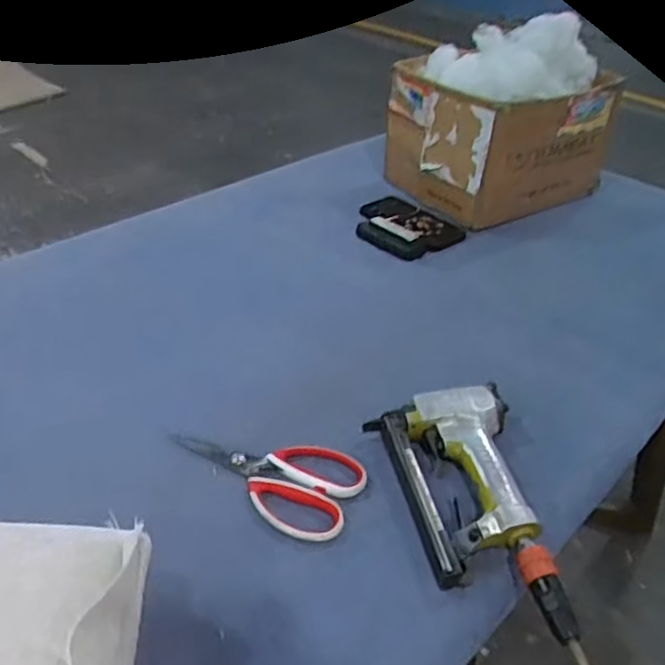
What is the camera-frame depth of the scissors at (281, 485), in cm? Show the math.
Edges: (182, 448), (360, 463)
Real size across the view: about 16.4 cm
Apparent size = sqrt((360 - 182)^2 + (463 - 448)^2) = 179 px
Focal length: about 670 px
Depth = focal length * real size / apparent size = 670 * 16.4 / 179 = 61.4 cm
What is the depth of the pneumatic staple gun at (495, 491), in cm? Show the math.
Edges: (430, 392), (509, 549)
Real size across the view: about 16.2 cm
Apparent size = sqrt((509 - 430)^2 + (549 - 392)^2) = 176 px
Depth = focal length * real size / apparent size = 670 * 16.2 / 176 = 61.7 cm
